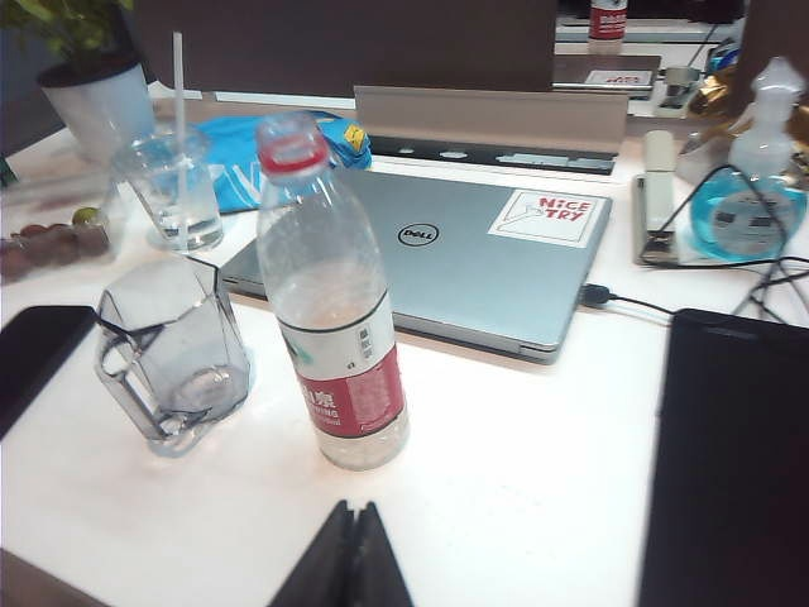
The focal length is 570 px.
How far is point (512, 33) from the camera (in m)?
0.71
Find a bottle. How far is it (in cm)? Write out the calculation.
Pixel: (319, 252)
Opposite edges: (271, 303), (384, 277)
Size in the image = sqrt((384 - 271)^2 + (303 - 277)^2) = 116 px
Actual size: about 6.0 cm
Depth = focal length * actual size / size in the image = 570 * 6.0 / 116 = 29.5 cm
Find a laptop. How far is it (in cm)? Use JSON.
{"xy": [487, 262], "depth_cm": 50.4}
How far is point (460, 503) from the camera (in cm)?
34.9
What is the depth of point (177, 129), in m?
0.58
